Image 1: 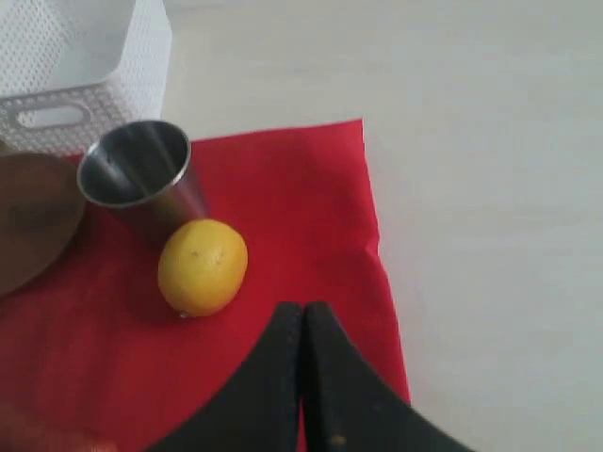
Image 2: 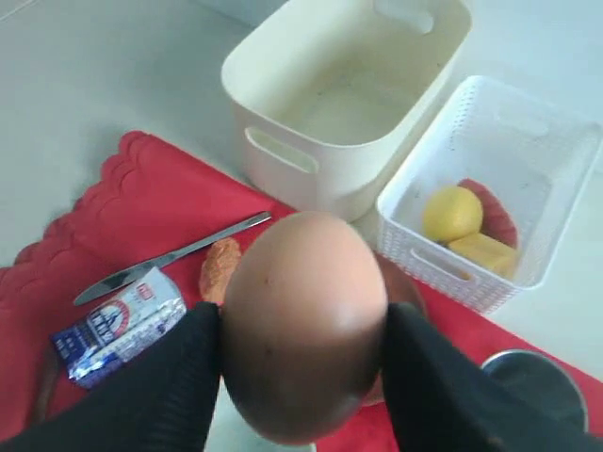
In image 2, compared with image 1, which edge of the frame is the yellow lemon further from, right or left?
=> left
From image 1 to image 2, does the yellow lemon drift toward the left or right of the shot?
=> right
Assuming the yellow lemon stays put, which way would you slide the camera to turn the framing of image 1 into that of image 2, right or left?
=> left
